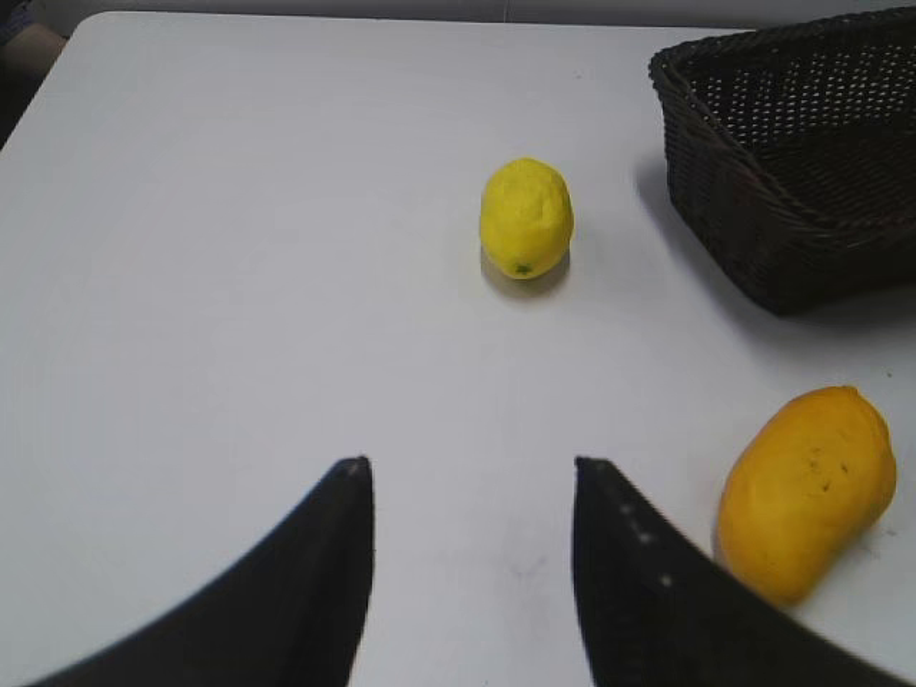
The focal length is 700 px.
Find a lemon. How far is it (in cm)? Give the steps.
Location: (525, 208)
Edges: (526, 158), (526, 278)
Apparent span = 278 - 158 = 120 px
Real span ~ 7.4 cm
Depth = focal length * real span / apparent span = 700 * 7.4 / 120 = 43.2 cm
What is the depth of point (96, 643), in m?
0.306
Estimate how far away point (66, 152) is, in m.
0.518
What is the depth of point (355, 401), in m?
0.385
